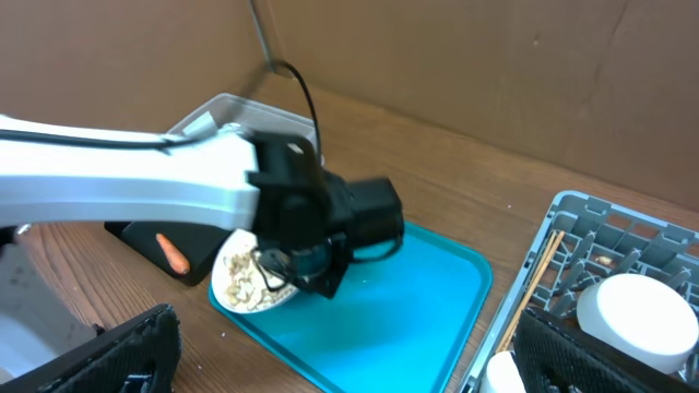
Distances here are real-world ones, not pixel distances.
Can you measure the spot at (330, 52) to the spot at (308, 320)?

About 65.5 cm

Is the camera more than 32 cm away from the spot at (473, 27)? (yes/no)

Yes

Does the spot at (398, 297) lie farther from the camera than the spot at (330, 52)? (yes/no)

No

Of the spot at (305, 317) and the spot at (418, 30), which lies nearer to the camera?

The spot at (305, 317)

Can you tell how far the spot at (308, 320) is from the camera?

About 56.3 cm

